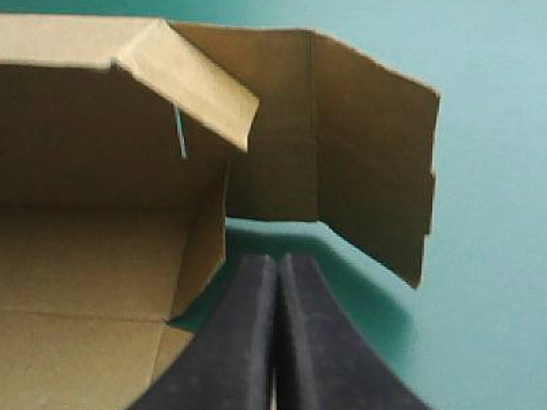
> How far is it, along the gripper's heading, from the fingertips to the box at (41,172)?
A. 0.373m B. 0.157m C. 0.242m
A. 0.373m
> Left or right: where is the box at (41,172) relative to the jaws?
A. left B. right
A. left
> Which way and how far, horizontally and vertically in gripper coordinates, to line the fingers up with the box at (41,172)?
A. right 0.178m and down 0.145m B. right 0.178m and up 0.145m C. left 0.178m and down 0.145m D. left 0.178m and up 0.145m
C. left 0.178m and down 0.145m
